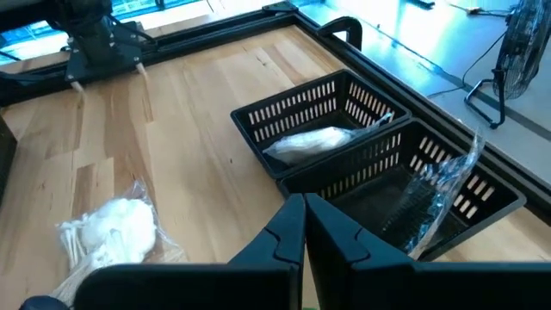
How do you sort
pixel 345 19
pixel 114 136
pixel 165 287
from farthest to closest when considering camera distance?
pixel 345 19 > pixel 114 136 > pixel 165 287

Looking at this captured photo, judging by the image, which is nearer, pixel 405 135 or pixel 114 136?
pixel 405 135

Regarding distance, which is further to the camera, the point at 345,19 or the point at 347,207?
the point at 345,19

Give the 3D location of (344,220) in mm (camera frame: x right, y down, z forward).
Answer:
(18, 18, 80)

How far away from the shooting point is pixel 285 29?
21.93 inches

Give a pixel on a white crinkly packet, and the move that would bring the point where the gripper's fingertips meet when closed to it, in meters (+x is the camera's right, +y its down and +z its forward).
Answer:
(309, 143), offset (0.015, -0.029, 0.139)

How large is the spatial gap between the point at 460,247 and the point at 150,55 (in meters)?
0.534

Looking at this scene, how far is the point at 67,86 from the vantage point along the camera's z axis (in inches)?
18.58

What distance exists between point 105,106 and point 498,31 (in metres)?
2.760

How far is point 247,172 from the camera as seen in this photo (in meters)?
0.312

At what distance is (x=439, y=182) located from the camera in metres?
0.196

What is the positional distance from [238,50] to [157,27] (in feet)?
0.766

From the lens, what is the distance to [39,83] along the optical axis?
0.457 metres

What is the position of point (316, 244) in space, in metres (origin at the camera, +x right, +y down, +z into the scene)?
(0.011, 0.027, 0.083)

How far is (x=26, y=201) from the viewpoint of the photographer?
1.025 feet

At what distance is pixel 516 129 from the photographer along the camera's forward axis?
1428 millimetres

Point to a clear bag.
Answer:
(439, 194)

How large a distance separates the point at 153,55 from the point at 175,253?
1.281 feet

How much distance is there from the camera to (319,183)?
255 mm
